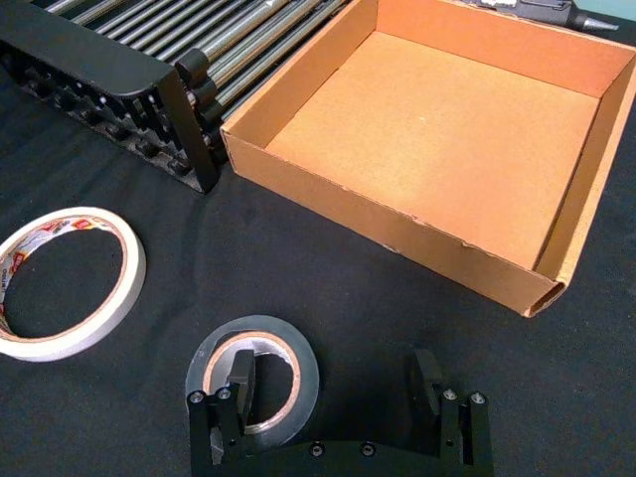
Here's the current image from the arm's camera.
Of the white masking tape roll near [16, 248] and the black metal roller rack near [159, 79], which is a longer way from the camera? The white masking tape roll.
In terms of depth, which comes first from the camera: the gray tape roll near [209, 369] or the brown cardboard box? The gray tape roll.
